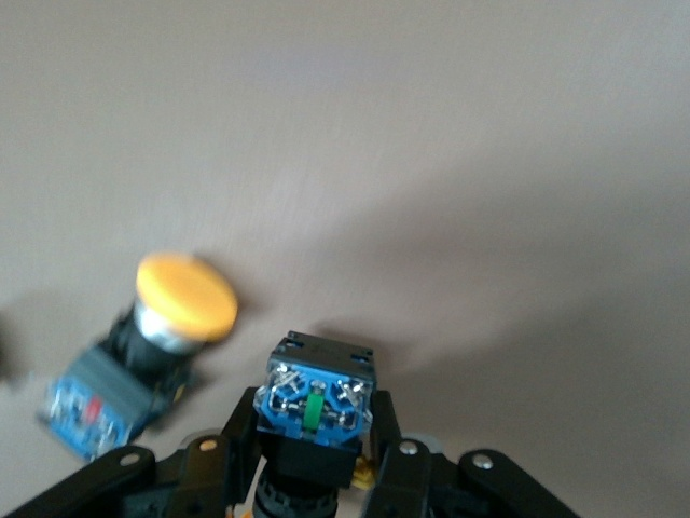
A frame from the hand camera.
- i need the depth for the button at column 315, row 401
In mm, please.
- approx. 124 mm
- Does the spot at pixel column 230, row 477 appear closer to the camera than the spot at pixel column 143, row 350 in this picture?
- yep
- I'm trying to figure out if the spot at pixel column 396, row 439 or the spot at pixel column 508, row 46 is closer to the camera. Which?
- the spot at pixel column 396, row 439
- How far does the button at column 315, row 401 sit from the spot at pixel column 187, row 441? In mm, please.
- approx. 92 mm
